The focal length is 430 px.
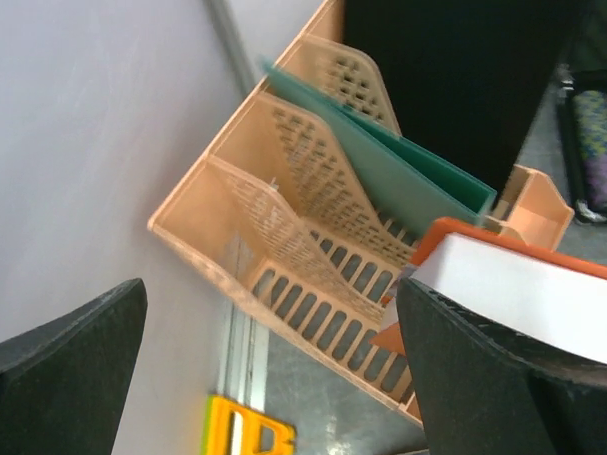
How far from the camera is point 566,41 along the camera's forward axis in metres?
0.412

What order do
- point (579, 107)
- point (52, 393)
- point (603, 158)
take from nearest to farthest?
point (52, 393)
point (603, 158)
point (579, 107)

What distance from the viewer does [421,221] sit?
1.378 feet

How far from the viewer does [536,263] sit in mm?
180

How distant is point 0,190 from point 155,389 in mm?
273

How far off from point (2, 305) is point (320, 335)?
0.395m

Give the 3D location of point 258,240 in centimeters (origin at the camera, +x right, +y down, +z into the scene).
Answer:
(-6.0, 1.7, 56.7)

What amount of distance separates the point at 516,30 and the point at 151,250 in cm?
41.4

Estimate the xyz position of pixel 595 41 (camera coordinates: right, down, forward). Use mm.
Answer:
(391, -250, 606)

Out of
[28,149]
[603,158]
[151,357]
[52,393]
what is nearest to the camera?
[52,393]

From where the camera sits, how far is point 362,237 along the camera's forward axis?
58.0cm

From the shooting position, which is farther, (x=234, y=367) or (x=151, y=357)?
(x=234, y=367)

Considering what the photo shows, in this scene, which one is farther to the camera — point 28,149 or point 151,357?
point 151,357

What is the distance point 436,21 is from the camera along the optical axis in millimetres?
433

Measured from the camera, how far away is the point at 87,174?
34.4 centimetres

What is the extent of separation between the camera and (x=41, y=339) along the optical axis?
0.089 m

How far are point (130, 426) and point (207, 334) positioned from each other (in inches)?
7.65

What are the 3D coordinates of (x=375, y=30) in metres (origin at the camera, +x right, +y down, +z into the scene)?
(0.075, -0.206, 0.459)

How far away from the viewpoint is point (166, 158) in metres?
0.480

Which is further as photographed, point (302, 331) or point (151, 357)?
point (302, 331)

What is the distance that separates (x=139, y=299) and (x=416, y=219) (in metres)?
0.341

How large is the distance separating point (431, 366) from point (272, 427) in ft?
1.510

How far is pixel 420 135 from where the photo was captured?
1.742 feet
